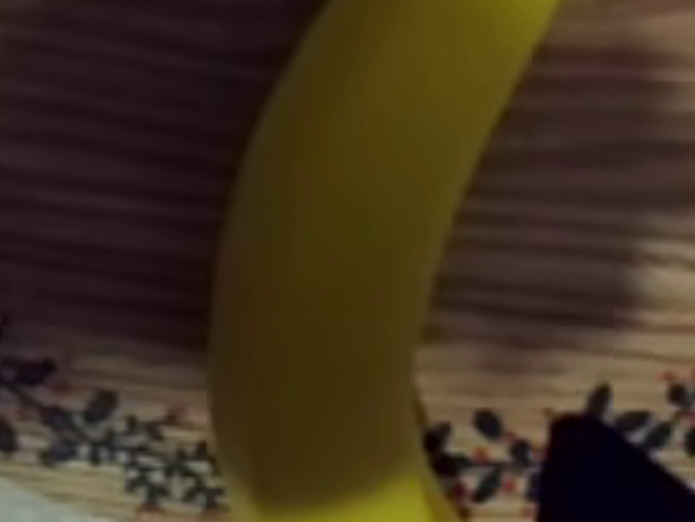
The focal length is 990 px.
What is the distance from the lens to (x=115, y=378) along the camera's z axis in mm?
167

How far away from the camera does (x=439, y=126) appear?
13.0 centimetres

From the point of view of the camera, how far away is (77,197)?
0.511ft

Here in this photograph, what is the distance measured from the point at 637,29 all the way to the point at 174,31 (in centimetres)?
7.7

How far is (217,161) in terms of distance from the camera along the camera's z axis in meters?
0.158

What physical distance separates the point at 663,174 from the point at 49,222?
0.107 meters

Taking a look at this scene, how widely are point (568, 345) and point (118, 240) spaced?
0.083 meters

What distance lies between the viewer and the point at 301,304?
13.5 cm

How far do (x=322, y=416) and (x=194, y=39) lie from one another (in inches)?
2.39

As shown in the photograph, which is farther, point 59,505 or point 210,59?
point 59,505

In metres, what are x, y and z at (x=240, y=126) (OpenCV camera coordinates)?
(-0.017, -0.022, 0.157)

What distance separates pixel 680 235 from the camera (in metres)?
0.176

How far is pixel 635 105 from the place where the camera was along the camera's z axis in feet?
0.543

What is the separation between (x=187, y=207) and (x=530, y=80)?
2.39 inches

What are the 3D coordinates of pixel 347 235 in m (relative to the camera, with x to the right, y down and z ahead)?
(0.000, -0.003, 0.132)

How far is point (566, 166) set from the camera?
0.553 feet

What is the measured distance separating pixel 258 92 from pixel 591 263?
6.7cm

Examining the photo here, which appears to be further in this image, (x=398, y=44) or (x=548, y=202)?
(x=548, y=202)

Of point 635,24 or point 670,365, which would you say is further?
point 670,365

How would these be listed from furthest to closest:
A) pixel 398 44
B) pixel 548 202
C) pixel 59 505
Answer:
1. pixel 59 505
2. pixel 548 202
3. pixel 398 44

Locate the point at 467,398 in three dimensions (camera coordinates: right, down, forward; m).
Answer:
(0.022, 0.025, 0.181)

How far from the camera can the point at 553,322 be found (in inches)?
7.02

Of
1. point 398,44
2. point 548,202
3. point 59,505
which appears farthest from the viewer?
point 59,505
